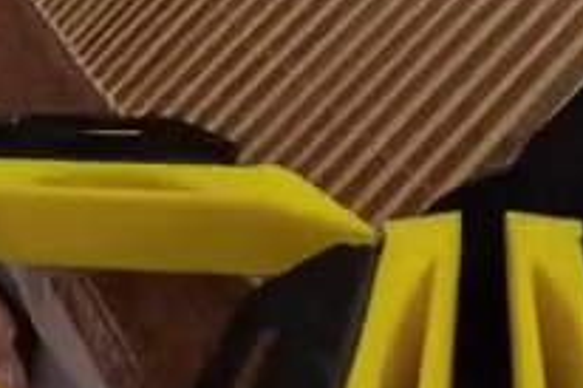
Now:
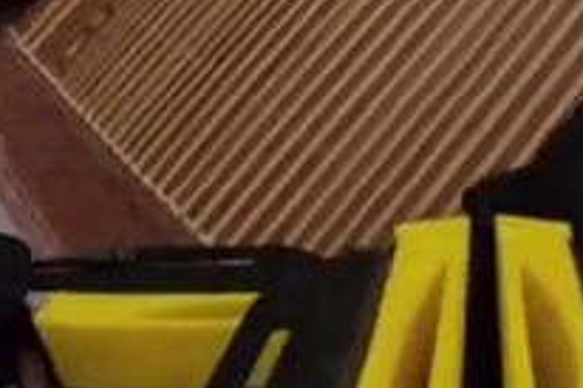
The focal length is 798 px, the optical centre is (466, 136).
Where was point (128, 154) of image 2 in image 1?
[86, 54]
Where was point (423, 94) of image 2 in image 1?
[398, 16]
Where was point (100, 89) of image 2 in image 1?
out of view
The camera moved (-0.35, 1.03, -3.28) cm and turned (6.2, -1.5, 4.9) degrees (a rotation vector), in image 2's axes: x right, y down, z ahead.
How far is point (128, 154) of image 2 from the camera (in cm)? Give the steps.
In image 1: (86, 54)
Lens distortion: too large to triangulate
Depth by eye ≈ 60.1 cm
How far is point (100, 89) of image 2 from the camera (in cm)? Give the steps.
In image 1: out of view, so can't triangulate
Depth by eye ≈ 66.8 cm
